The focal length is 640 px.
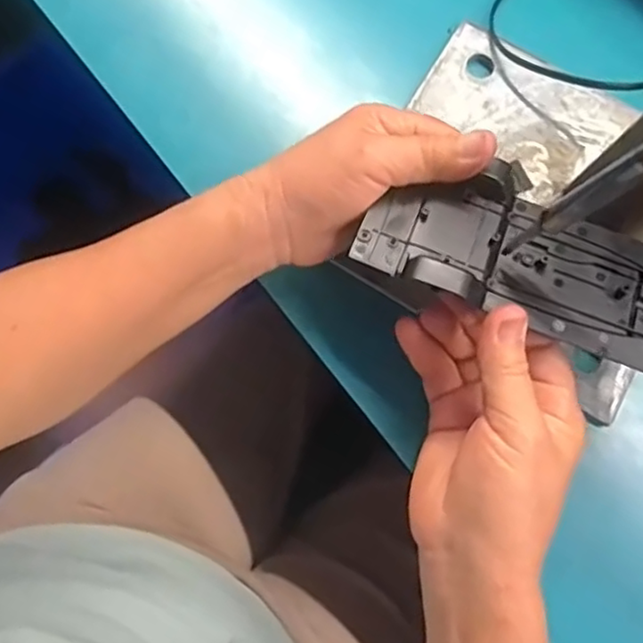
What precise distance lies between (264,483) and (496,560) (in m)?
0.342

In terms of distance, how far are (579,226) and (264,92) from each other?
21.7cm

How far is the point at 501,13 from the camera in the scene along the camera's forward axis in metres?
0.418

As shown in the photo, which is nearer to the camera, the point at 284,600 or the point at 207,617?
the point at 207,617

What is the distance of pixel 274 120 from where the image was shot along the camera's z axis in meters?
0.408

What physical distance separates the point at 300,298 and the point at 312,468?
0.889 ft

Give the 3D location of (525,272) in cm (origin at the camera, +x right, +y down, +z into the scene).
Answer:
(10.0, -2.5, 30.9)

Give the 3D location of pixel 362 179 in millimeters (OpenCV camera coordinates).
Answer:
(20, -69, 302)

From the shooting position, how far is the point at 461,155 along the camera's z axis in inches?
11.66

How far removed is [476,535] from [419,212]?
0.490 ft

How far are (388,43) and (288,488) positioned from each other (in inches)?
15.21

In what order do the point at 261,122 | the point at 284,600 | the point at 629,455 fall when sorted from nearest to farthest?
the point at 629,455, the point at 261,122, the point at 284,600

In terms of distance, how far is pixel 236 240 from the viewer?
32.1 cm

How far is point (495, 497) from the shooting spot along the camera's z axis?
27.7 centimetres

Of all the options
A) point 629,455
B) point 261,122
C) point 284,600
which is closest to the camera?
point 629,455

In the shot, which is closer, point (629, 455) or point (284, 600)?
point (629, 455)

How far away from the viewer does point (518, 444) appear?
27.6 centimetres

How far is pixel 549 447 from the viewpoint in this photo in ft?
0.935

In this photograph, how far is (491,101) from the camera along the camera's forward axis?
403mm

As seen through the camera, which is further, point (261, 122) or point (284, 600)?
point (284, 600)

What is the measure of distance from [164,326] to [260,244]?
0.216 feet

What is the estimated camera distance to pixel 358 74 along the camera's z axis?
1.366ft

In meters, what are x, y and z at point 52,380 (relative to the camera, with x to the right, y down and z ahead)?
(-0.130, 0.027, 0.314)
